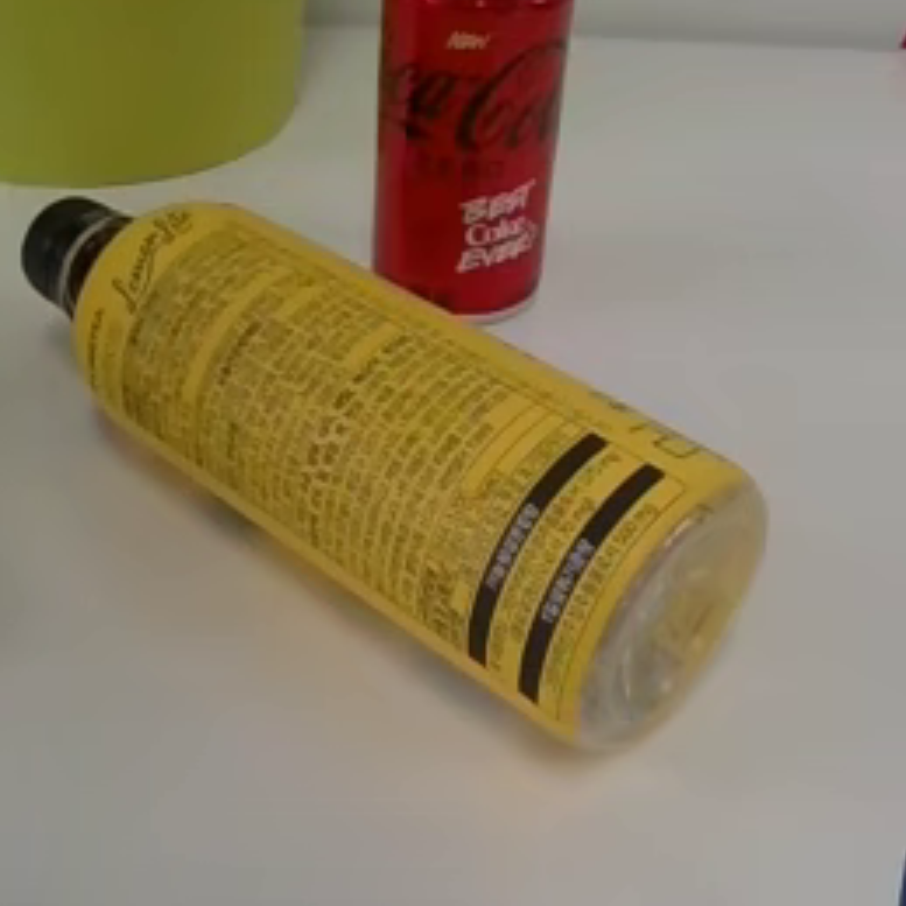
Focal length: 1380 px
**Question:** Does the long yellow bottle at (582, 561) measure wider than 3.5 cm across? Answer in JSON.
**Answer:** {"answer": true}

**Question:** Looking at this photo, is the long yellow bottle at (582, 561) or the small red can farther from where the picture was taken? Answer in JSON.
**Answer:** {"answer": "small red can"}

